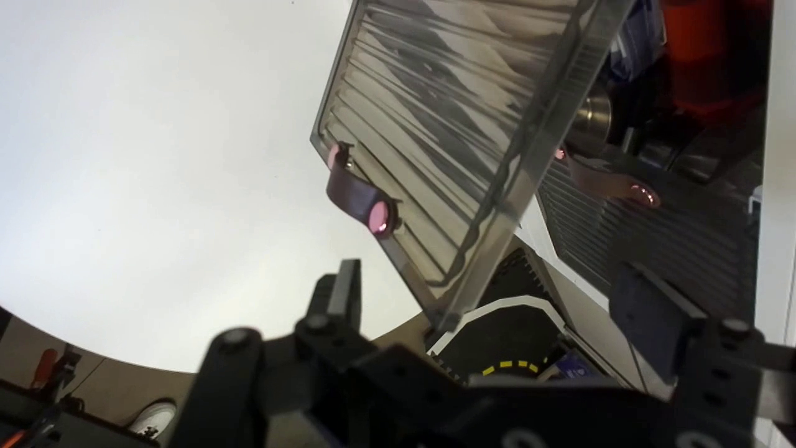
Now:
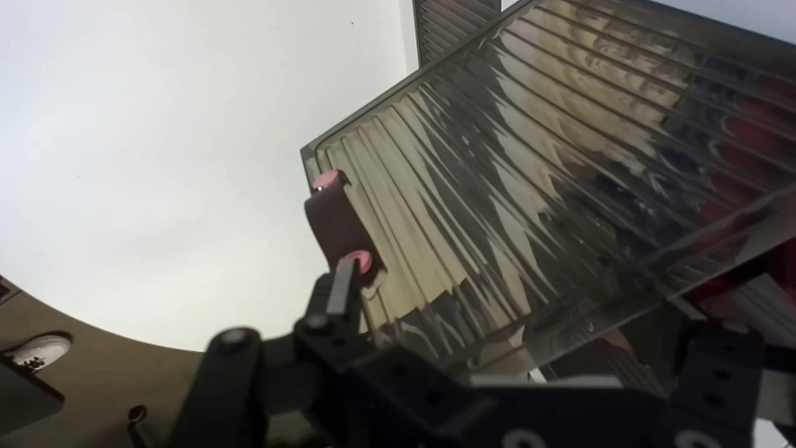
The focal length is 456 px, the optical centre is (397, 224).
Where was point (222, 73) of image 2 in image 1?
[188, 91]
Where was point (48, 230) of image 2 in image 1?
[91, 288]
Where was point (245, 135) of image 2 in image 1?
[231, 145]
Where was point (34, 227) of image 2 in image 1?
[78, 289]
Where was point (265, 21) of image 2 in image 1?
[208, 26]
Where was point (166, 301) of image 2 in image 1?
[220, 328]
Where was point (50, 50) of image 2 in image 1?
[30, 119]
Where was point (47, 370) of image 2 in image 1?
[159, 436]
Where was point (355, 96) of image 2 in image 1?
[321, 72]
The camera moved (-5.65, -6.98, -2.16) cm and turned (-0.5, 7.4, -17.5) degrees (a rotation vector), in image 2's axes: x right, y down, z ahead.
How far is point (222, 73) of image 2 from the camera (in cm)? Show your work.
Match in image 1: (188, 91)
Lens distortion: small
Without the rotation = (188, 91) rotated by (0.5, -7.4, 17.5) degrees = (167, 8)
Parallax in y = 8 - 73 = -65 px
Pixels from centre = 8 - 224 = -216 px
Depth = (focal length * move down - pixels from centre * move ahead) / parallax = (456 * (-6.98) - (-216) * (-2.16)) / (-65) = (-3182.88 - 466.56) / (-65) = -3649.44 / (-65) = 56.1 cm
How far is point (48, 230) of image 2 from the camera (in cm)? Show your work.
Match in image 1: (91, 288)
Lens distortion: small
Without the rotation = (91, 288) rotated by (0.5, -7.4, 17.5) degrees = (-8, 176)
Parallax in x = -8 - 48 = -56 px
Pixels from centre = -8 - 397 = -405 px
Depth = (focal length * move right - pixels from centre * move ahead) / parallax = (456 * (-5.65) - (-405) * (-2.16)) / (-56) = (-2576.4 - 874.8) / (-56) = -3451.2 / (-56) = 61.6 cm
